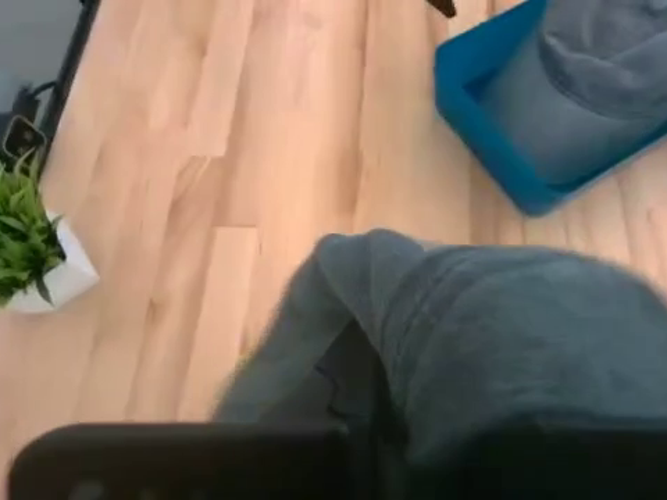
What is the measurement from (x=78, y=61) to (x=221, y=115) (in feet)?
0.654

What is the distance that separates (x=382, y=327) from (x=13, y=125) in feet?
1.671

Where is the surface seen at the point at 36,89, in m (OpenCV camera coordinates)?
(-0.332, -0.180, 0.508)

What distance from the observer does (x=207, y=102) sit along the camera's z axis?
50.1cm

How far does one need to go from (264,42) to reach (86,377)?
1.318 feet

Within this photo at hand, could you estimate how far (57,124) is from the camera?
504 millimetres

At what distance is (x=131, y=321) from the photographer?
0.420 m

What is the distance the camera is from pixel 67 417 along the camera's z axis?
395mm

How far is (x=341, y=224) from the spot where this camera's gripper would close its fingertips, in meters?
0.331

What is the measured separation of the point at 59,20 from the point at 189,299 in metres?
0.406

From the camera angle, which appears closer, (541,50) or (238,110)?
(541,50)

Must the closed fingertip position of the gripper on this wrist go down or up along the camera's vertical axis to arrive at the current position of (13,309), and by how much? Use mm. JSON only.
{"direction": "down", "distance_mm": 36}

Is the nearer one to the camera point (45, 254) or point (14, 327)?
point (45, 254)

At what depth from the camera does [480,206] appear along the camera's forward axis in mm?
434

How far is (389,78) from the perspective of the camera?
0.496 meters

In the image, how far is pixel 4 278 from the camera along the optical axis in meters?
0.351

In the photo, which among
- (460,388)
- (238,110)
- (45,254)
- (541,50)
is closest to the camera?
(460,388)

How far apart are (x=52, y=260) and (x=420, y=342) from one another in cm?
37.4

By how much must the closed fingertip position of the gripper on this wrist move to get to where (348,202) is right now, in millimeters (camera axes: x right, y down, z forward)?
(2, -66, 337)

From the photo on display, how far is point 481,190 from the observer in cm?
43.9

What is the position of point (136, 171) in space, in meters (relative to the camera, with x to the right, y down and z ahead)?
(-0.206, -0.082, 0.476)

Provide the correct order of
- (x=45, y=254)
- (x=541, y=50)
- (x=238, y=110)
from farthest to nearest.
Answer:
1. (x=238, y=110)
2. (x=541, y=50)
3. (x=45, y=254)

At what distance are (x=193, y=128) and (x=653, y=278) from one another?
1.562ft

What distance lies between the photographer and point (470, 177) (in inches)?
17.54

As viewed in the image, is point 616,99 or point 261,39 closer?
point 616,99

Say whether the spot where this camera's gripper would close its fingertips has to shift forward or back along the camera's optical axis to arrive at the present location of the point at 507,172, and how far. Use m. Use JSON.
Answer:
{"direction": "forward", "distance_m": 0.301}

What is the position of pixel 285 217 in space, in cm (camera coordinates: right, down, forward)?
(-4.7, -3.2, 44.5)
